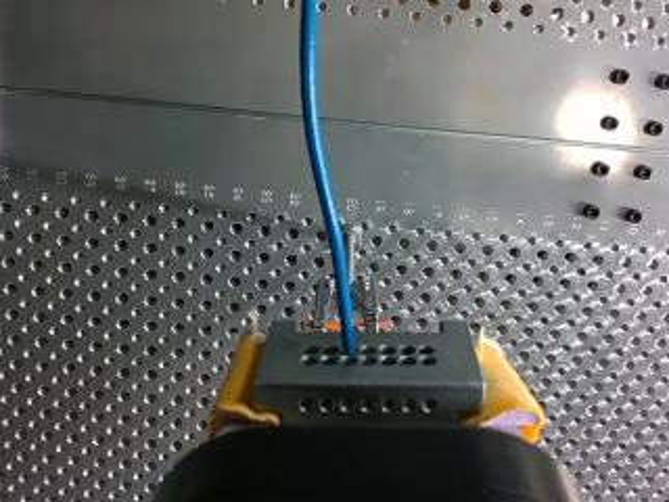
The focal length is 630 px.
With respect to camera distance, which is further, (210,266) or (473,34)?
(210,266)

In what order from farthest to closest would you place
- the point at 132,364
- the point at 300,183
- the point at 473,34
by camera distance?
the point at 132,364, the point at 300,183, the point at 473,34

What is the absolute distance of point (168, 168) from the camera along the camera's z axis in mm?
437

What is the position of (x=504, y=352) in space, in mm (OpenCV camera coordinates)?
(128, 76, 468)

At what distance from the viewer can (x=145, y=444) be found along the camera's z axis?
1.637 ft

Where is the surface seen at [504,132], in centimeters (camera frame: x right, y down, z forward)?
(11.5, -8.0, 42.4)

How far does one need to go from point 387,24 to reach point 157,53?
149 millimetres

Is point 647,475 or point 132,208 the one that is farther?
point 647,475

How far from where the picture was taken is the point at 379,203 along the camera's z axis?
440 mm

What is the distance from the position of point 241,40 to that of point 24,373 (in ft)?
0.966

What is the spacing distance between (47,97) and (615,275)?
0.411m

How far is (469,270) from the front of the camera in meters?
0.452

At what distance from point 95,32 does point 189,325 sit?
20.7 centimetres

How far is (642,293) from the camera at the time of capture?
0.454 metres

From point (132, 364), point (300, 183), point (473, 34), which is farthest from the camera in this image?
point (132, 364)

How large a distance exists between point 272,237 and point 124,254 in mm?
106

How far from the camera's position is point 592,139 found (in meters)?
0.424

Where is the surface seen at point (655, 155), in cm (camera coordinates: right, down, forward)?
(21.9, -6.5, 42.6)

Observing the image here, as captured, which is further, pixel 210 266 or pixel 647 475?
pixel 647 475

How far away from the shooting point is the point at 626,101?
1.366ft

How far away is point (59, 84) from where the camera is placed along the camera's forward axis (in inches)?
16.71

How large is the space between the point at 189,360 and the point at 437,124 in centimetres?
25.1

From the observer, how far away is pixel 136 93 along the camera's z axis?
0.424 meters
